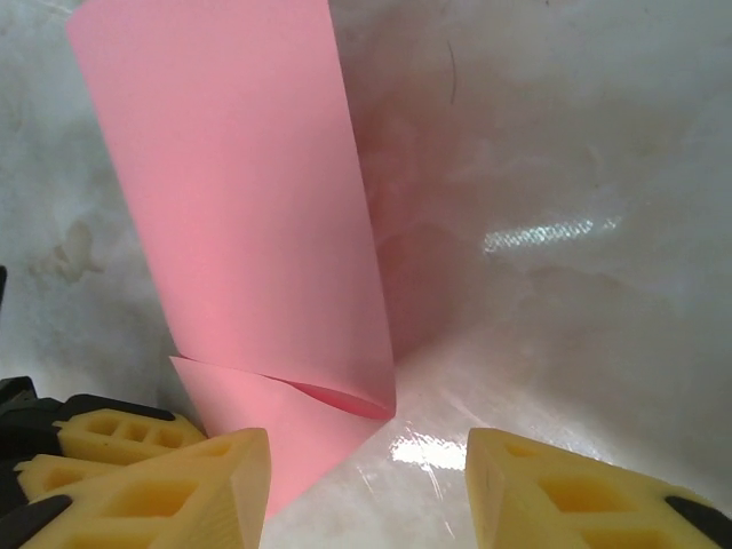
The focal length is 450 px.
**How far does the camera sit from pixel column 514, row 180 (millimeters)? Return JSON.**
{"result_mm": 103}

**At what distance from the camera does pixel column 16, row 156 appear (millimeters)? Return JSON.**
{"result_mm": 232}

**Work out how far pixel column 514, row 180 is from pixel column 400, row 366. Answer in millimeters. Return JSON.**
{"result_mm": 58}

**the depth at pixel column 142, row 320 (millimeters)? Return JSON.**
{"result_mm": 192}

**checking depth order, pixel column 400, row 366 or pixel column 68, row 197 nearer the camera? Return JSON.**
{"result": "pixel column 400, row 366"}

